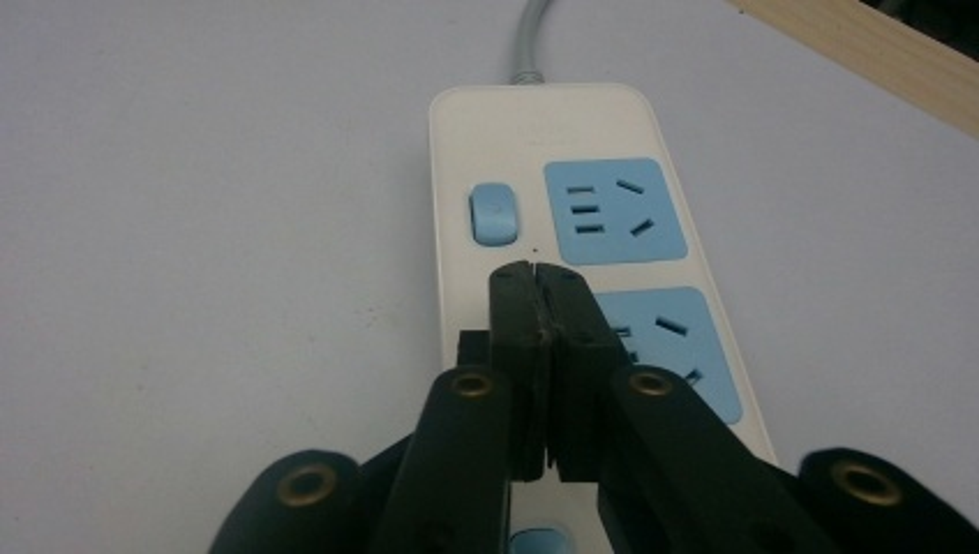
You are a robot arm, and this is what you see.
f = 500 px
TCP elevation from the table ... 36 millimeters
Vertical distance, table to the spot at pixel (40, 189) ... 0 millimeters
